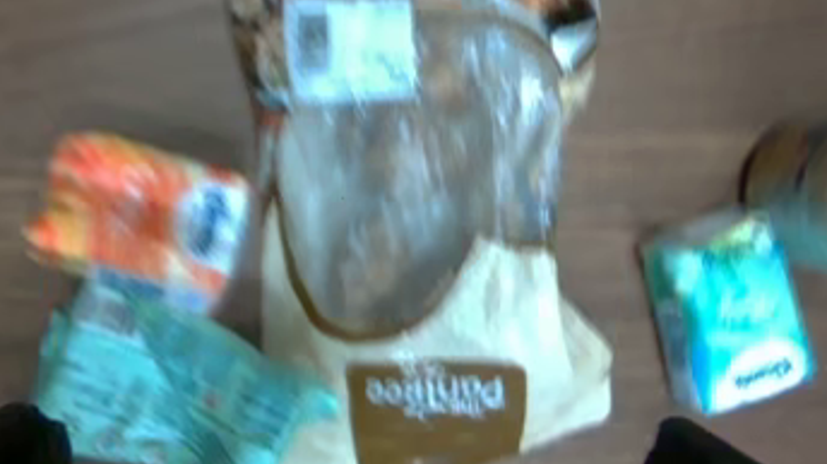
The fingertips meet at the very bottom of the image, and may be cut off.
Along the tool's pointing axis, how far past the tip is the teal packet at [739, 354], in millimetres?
186

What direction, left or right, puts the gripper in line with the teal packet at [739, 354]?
right

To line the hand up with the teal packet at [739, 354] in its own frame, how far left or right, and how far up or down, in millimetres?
right: 162 / down: 137

